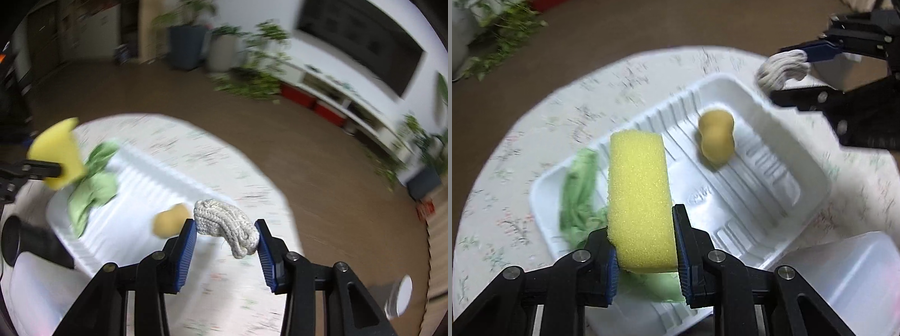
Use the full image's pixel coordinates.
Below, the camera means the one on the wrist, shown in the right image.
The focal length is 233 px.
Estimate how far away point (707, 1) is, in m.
1.213
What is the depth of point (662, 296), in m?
0.167
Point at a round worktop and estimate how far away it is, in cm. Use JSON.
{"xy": [506, 176], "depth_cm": 25.6}
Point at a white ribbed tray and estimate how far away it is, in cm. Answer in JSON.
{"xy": [755, 191], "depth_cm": 22.2}
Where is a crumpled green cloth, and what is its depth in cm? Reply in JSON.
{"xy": [577, 197], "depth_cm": 17.1}
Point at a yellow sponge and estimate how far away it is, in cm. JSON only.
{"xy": [640, 197], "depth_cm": 9.0}
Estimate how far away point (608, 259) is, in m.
0.078
